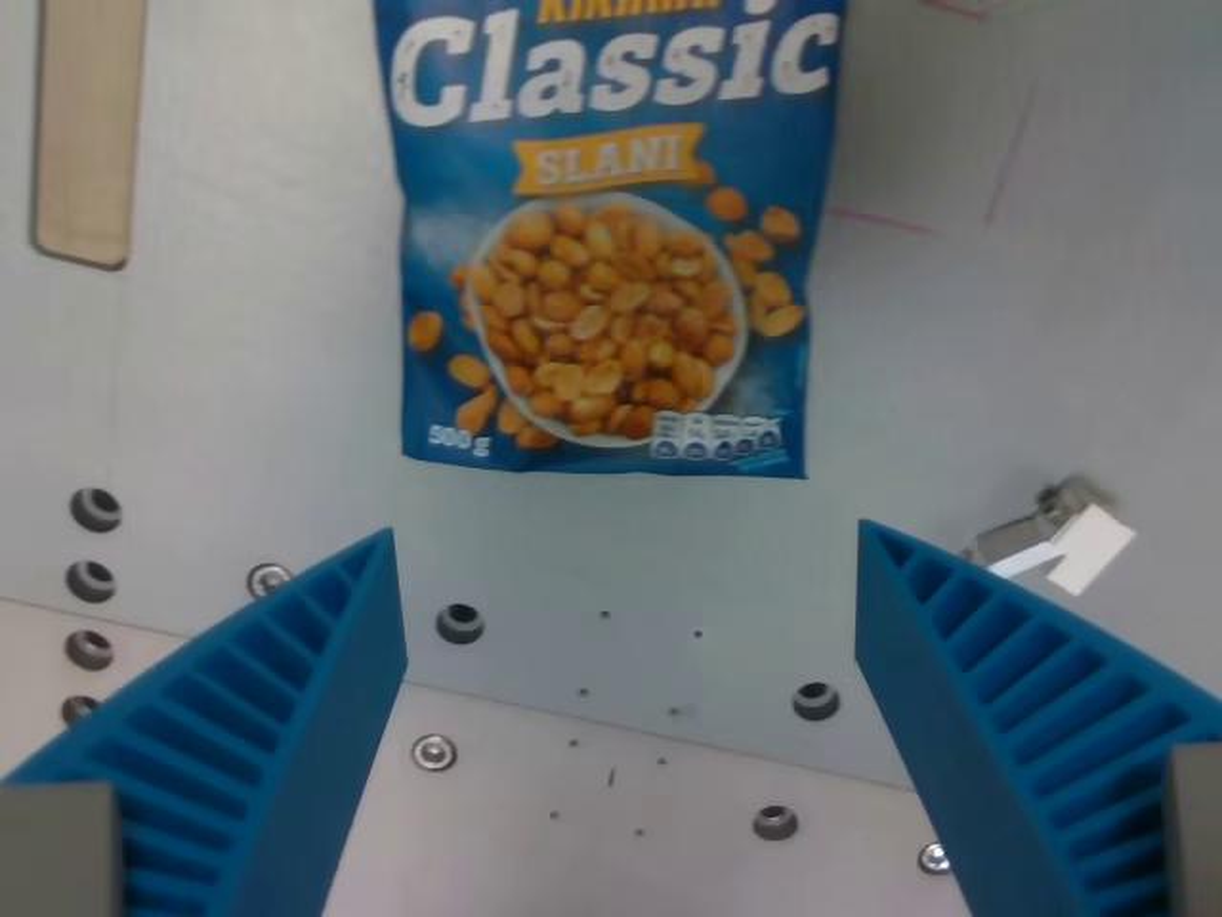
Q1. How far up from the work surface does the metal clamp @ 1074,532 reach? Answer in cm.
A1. It's 2.3 cm tall.

